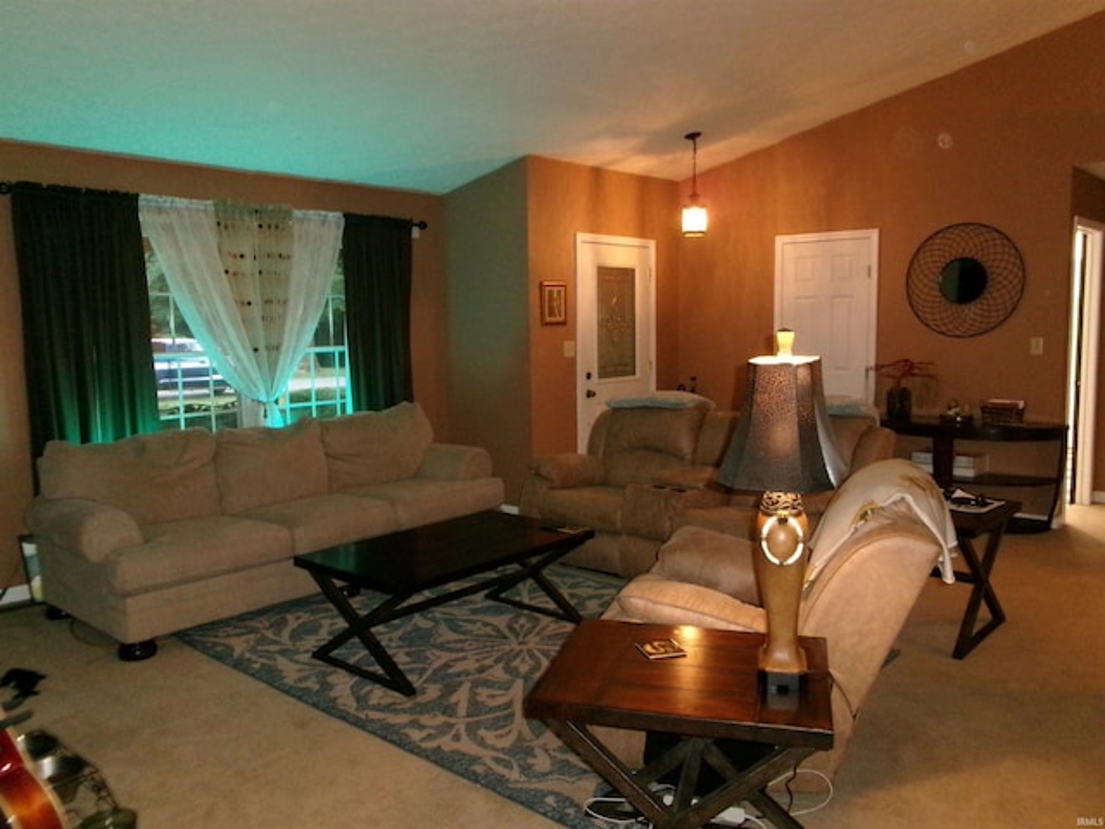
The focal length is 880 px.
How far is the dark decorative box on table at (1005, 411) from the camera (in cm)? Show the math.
Edges: (980, 410), (1025, 410)
True span ≈ 30.4 cm
Span in pixels = 1025 - 980 = 45 px
Distance = focal length · true span / span in pixels = 880 · 30.4 / 45 = 594.5 cm
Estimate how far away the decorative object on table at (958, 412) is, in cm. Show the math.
Edges: (938, 416), (973, 416)
True span ≈ 24.1 cm
Span in pixels = 973 - 938 = 35 px
Distance = focal length · true span / span in pixels = 880 · 24.1 / 35 = 605.9 cm
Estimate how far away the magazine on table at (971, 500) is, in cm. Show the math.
Edges: (945, 493), (1005, 503)
True span ≈ 28.2 cm
Span in pixels = √((1005 - 945)² + (503 - 493)²) = 61 px
Distance = focal length · true span / span in pixels = 880 · 28.2 / 61 = 406.8 cm
